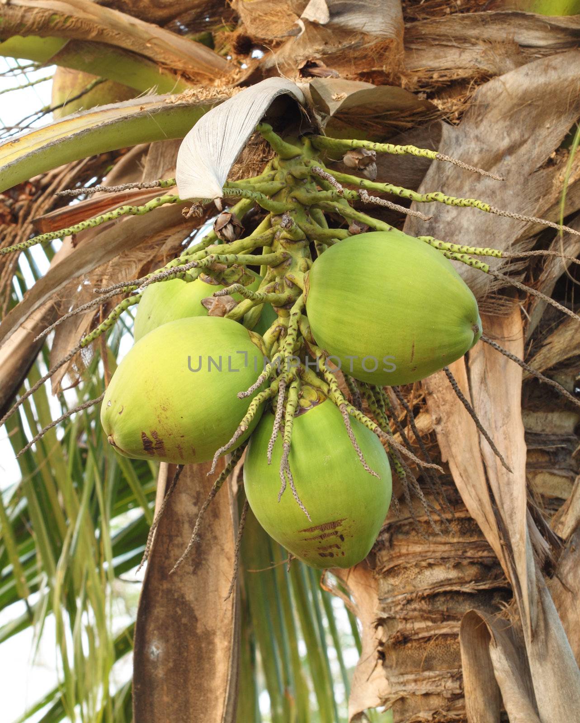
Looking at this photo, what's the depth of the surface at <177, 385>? Roughly 1.18 m.
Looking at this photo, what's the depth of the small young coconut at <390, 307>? Roughly 1.18 m.
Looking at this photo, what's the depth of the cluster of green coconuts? Roughly 1.21 m.
